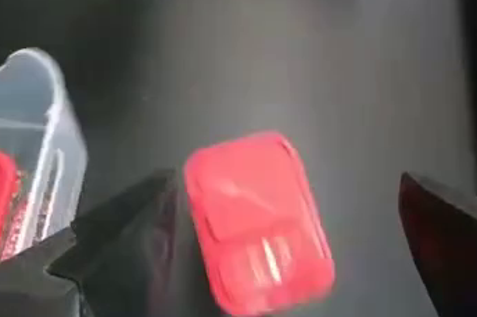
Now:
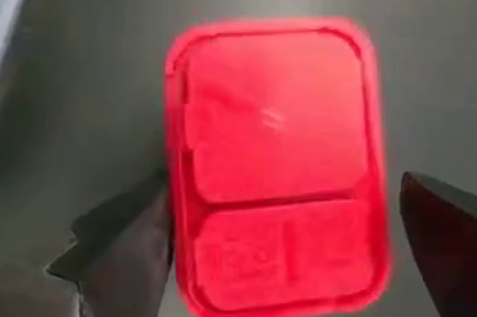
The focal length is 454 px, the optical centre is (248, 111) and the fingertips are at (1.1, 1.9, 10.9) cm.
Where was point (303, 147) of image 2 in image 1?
[265, 204]
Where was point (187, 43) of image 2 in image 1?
[194, 161]
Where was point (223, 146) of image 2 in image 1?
[223, 210]
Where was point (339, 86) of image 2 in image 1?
[280, 170]
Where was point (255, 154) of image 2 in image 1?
[240, 212]
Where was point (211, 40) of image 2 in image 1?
[211, 157]
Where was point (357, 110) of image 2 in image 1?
[293, 181]
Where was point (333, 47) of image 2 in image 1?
[273, 150]
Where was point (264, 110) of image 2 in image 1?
[241, 189]
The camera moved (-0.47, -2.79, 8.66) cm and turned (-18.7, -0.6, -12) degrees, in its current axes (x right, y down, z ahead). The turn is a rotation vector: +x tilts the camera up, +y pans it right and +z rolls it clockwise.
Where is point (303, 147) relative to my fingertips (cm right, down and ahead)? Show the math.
In image 1: (265, 204)
Lens distortion: small
With the camera's turn undone = (265, 204) rotated by (18.7, 0.6, 12) degrees = (266, 57)
Parallax in y = 57 - 147 = -90 px
Pixels from centre = 57 - 111 = -54 px
Depth = (focal length * move down - pixels from centre * move ahead) / parallax = (454 * (-2.79) - (-54) * 8.66) / (-90) = (-1266.66 - (-467.64)) / (-90) = -799.02 / (-90) = 8.9 cm
Right of the camera = (x - centre x) * depth / focal length = (303 - 248) * 8.9 / 454 = 1.1 cm
Down from the camera = (y - centre y) * depth / focal length = (147 - 111) * 8.9 / 454 = 0.7 cm
From the fingertips = (right, down, depth) - fingertips = (1.1, 0.7, 8.9) - (1.1, 1.9, 10.9) = (0.0, -1.2, -2.0) cm
Between the fingers? maybe
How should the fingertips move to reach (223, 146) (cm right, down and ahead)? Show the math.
In image 1: (223, 210)
Lens distortion: small
With the camera's turn undone = (223, 210) rotated by (18.7, 0.6, 12) degrees = (224, 54)
Parallax in y = 54 - 146 = -92 px
Pixels from centre = 54 - 111 = -57 px
Depth = (focal length * move down - pixels from centre * move ahead) / parallax = (454 * (-2.79) - (-57) * 8.66) / (-92) = (-1266.66 - (-493.62)) / (-92) = -773.04 / (-92) = 8.4 cm
Right of the camera = (x - centre x) * depth / focal length = (223 - 248) * 8.4 / 454 = -0.5 cm
Down from the camera = (y - centre y) * depth / focal length = (146 - 111) * 8.4 / 454 = 0.6 cm
From the fingertips = (right, down, depth) - fingertips = (-0.5, 0.6, 8.4) - (1.1, 1.9, 10.9) = (-1.6, -1.3, -2.5) cm
Between the fingers? no
